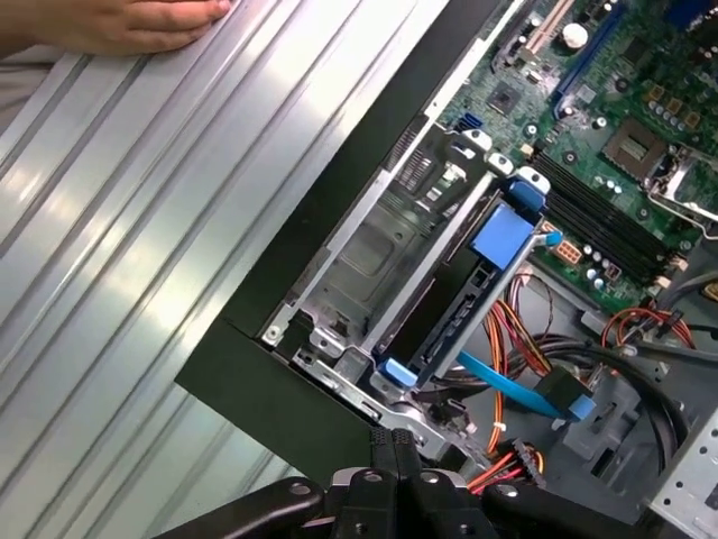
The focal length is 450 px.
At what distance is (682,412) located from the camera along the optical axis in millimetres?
269

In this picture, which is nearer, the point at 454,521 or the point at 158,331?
the point at 454,521

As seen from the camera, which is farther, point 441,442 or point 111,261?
point 111,261

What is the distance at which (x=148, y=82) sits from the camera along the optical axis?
368 millimetres

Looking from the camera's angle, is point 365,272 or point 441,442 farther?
point 365,272

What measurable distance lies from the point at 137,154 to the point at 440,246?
0.934 feet

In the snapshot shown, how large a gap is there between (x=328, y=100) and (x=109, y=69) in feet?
0.605

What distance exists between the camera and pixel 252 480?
36.8cm

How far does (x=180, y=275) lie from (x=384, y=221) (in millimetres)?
176

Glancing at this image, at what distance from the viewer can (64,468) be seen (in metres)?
0.363

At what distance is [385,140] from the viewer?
0.198 metres

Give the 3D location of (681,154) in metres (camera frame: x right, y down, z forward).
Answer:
(0.261, -0.098, 0.356)

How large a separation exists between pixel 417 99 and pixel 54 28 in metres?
0.320

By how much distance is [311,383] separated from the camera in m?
0.195

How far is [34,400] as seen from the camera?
36.3 cm

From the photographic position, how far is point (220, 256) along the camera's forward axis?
36.9 cm

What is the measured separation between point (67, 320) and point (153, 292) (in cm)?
7.4

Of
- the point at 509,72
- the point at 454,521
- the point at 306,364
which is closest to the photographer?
the point at 454,521

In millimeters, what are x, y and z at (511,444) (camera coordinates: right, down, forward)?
(70, 78, 205)

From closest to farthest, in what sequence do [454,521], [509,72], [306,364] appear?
1. [454,521]
2. [306,364]
3. [509,72]

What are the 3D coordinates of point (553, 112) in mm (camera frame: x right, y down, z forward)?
(154, -129, 348)

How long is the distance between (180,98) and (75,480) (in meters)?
0.329

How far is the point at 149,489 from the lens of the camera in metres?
0.365
